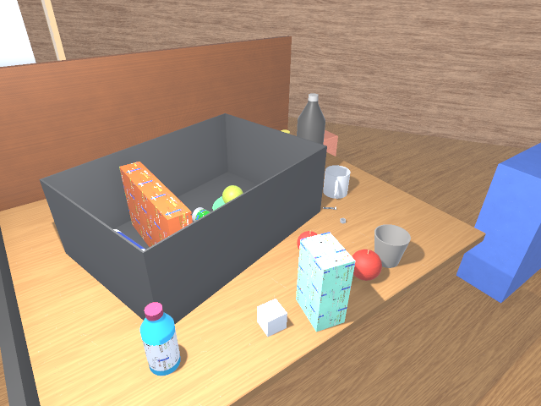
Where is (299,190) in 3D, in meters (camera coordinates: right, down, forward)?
(0.079, -0.033, 1.021)

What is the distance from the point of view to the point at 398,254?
0.93 m

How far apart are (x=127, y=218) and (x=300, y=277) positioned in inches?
22.45

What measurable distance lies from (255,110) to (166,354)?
1115mm

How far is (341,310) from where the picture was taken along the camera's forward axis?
0.79 metres

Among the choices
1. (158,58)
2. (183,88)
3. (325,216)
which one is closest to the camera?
(325,216)

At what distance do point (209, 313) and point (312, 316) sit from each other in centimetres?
22.5

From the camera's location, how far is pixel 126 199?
1.07 m

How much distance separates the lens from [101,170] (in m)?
0.98

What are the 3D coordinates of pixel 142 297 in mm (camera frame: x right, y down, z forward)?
(-255, 188, 754)

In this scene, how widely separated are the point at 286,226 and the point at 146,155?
0.44 m

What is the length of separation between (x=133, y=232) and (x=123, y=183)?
143mm

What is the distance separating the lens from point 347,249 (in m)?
1.02

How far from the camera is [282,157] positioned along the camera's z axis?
1174mm

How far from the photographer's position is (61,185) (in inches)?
35.88

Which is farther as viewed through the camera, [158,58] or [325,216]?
[158,58]

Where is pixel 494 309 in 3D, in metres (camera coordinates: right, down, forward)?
(1.192, 0.565, 2.018)

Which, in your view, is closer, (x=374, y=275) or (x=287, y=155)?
(x=374, y=275)

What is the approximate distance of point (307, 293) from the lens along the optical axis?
31.30 inches

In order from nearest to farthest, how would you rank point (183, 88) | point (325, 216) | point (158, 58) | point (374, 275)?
point (374, 275) → point (325, 216) → point (158, 58) → point (183, 88)

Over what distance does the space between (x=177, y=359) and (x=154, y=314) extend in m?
0.13

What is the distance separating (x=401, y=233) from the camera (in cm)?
96.8
